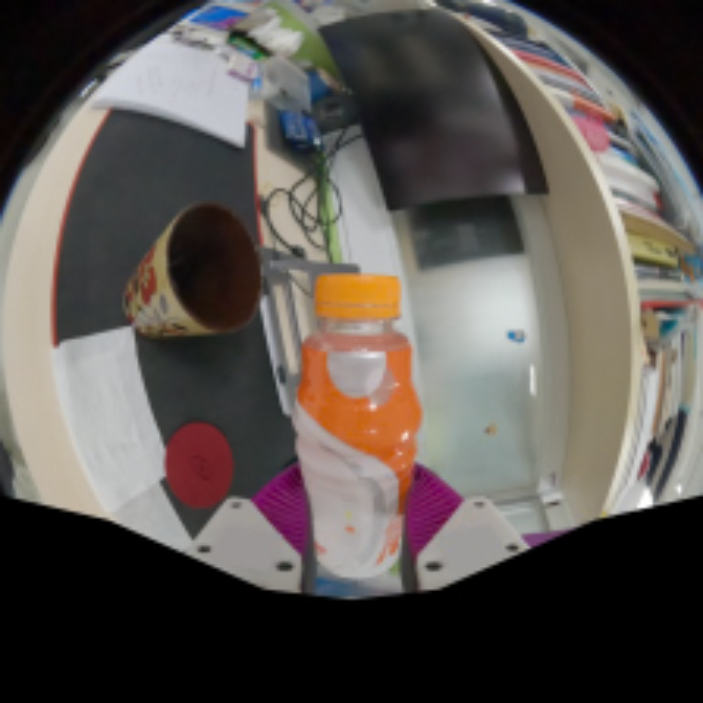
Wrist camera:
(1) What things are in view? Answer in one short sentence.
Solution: A bottle, a patterned cup, a round disc, papers, cables, a dark screen-like panel and shelves of books are in view.
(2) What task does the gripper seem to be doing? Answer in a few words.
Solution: Holding a drink bottle
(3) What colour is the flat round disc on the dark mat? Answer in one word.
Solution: Red
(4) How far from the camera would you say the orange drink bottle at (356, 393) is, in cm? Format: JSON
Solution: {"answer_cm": 9.2}
